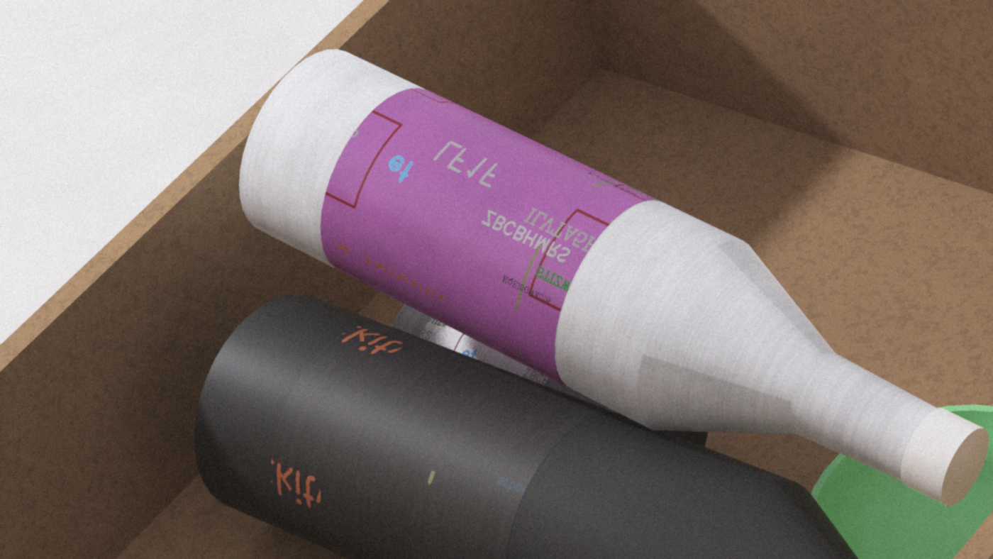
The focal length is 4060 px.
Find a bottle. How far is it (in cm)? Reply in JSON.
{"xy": [571, 272], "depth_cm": 145.3}
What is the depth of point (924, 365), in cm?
158.1
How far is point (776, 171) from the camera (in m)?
1.688
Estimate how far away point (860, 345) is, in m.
1.598
